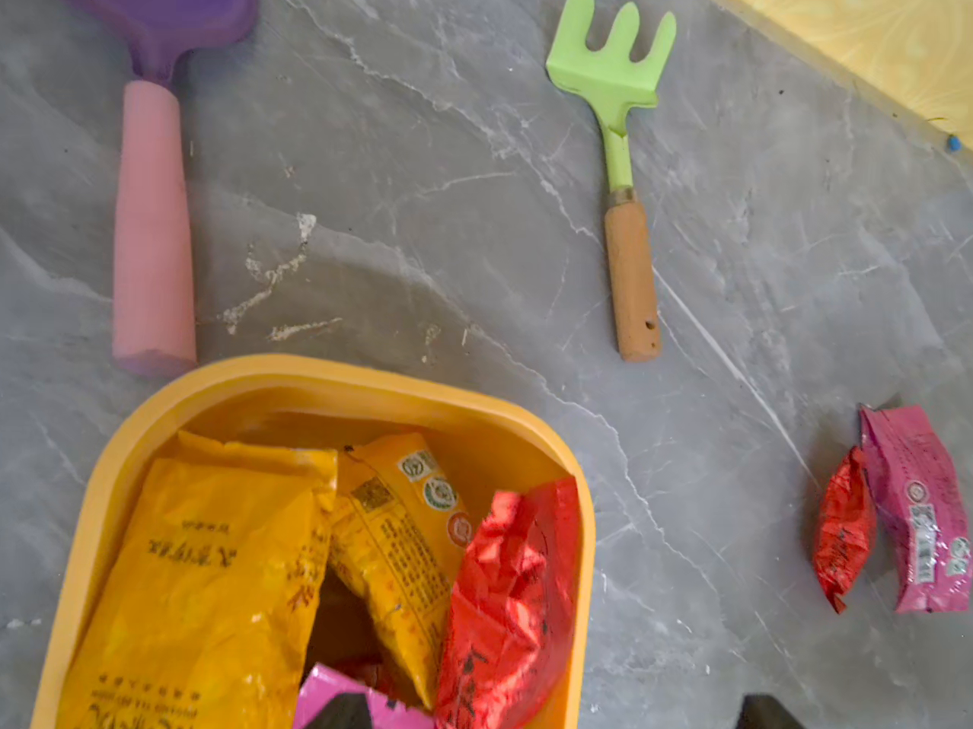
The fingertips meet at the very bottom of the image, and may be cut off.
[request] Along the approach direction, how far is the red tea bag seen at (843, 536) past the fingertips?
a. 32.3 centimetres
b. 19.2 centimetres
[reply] b
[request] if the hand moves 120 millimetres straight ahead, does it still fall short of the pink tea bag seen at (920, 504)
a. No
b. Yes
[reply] b
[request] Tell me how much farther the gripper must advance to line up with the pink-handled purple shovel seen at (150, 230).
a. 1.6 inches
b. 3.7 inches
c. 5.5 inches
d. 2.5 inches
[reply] c
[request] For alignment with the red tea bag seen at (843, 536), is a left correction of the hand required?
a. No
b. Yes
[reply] a
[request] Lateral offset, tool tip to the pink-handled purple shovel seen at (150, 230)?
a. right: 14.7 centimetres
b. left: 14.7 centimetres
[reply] b
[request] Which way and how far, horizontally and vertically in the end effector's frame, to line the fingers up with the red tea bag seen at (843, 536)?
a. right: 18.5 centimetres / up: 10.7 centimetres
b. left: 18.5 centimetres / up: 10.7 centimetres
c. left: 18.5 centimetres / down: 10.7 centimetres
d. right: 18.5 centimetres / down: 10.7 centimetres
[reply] d
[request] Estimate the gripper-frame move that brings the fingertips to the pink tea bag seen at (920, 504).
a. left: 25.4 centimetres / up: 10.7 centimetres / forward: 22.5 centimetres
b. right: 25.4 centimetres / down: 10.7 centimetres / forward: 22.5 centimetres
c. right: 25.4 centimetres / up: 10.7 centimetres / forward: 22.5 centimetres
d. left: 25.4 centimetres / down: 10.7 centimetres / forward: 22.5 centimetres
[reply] b
